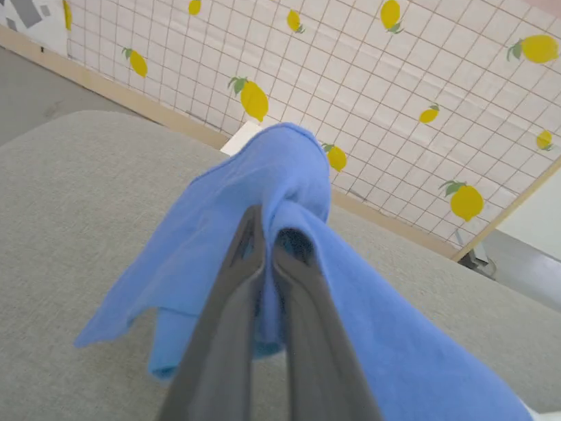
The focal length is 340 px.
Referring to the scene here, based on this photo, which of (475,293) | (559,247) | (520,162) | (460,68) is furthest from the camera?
(559,247)

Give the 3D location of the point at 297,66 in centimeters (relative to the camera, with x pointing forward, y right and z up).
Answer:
(78.0, 3.9, 33.9)

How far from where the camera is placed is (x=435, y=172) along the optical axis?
2.773 ft

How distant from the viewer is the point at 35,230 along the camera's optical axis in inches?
9.44

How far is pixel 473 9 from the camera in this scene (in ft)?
2.086

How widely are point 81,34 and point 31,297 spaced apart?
0.951 metres

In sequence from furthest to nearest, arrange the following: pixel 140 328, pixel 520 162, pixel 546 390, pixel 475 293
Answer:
pixel 520 162 → pixel 475 293 → pixel 546 390 → pixel 140 328

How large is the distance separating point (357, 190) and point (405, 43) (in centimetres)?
37.9

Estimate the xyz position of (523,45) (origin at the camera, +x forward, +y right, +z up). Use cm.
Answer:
(65.0, 46.7, 31.7)

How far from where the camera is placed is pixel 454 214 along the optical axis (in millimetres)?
899

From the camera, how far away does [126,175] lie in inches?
12.35

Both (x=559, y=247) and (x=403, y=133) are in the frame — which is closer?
(x=403, y=133)

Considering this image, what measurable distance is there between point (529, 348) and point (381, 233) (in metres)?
0.170

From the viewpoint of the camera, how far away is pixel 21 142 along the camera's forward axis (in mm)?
303

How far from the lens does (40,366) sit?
182mm

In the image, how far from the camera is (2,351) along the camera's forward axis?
18.0cm

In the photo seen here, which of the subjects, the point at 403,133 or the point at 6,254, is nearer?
the point at 6,254

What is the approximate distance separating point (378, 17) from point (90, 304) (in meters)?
0.729

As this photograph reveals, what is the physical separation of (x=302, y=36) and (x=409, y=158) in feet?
1.270

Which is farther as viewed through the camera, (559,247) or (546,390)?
(559,247)

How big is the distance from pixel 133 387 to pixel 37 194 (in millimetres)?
181

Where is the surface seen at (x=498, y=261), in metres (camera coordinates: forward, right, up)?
(1.070, 0.659, -0.154)

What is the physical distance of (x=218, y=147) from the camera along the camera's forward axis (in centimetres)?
98.2
